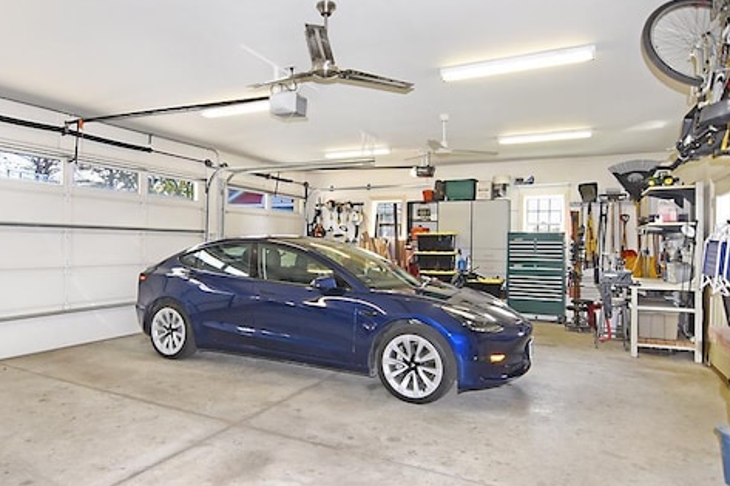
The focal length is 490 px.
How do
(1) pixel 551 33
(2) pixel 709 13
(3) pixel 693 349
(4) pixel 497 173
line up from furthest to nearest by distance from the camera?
(4) pixel 497 173, (3) pixel 693 349, (1) pixel 551 33, (2) pixel 709 13

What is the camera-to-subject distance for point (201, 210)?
7656 millimetres

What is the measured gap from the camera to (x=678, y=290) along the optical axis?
19.6ft

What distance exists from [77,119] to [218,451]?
467 cm

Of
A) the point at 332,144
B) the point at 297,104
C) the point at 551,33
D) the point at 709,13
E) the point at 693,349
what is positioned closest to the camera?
the point at 709,13

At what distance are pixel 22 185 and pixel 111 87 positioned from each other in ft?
5.22

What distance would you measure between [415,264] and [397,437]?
5822mm

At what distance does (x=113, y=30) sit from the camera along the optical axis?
3363 mm

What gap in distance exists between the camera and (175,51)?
12.3 ft

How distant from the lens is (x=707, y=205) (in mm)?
6309

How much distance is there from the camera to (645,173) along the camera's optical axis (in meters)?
6.48

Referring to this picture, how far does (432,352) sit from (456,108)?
9.56ft

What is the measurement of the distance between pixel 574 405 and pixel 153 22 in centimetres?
418

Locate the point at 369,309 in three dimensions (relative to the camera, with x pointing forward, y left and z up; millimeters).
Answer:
(4010, -28, -537)

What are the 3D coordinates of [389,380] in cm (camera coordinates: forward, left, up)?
(393, -18, -109)

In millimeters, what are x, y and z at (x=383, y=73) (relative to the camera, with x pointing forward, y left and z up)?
(4281, -151, 1475)

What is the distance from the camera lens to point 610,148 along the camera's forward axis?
7971 millimetres

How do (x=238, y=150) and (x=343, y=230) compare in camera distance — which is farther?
(x=343, y=230)

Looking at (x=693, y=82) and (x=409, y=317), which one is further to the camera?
(x=409, y=317)

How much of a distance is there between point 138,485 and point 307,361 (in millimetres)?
1952

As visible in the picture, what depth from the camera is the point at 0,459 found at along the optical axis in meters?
2.65

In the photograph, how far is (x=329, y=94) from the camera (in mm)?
5010
